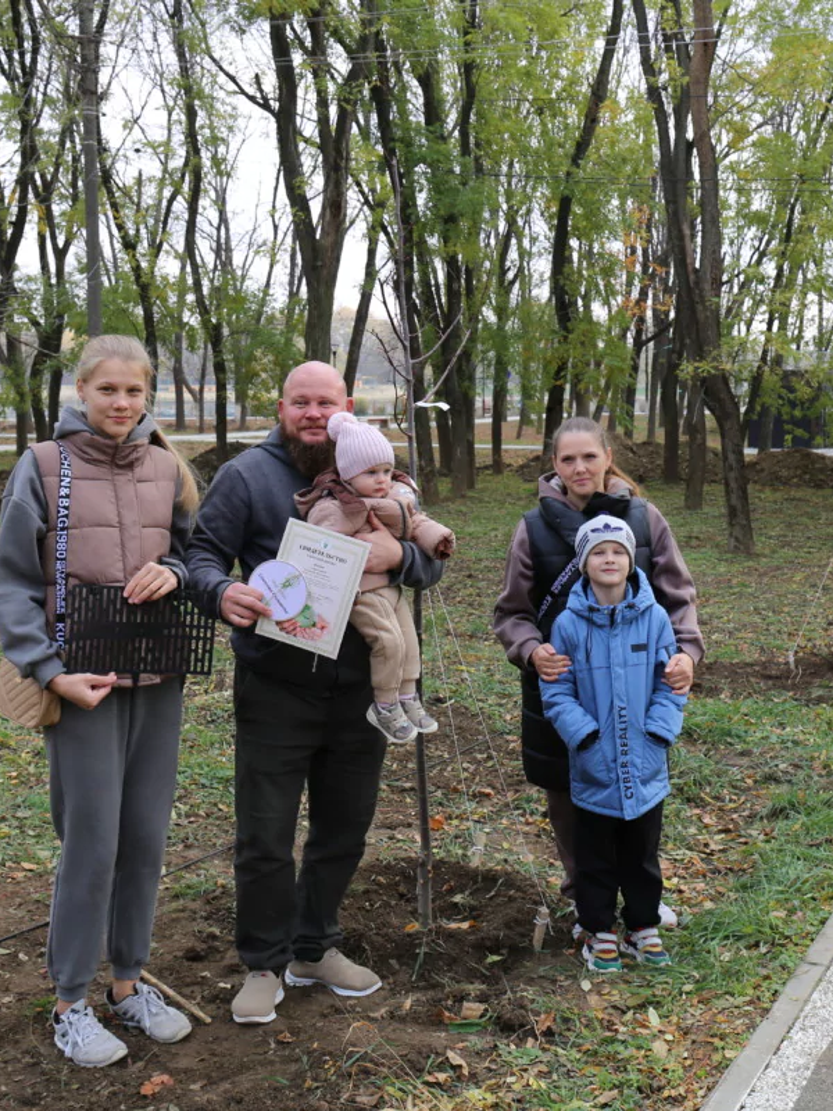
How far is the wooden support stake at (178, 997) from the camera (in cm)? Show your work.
Edge pixels: (141, 973), (211, 1022)
Real span ≈ 27.8 cm
Apparent span = √((211 − 141)² + (1022 − 973)²) = 85 px
Focal length ≈ 1190 px
Depth = focal length × real span ÷ apparent span = 1190 × 27.8 ÷ 85 = 389.2 cm
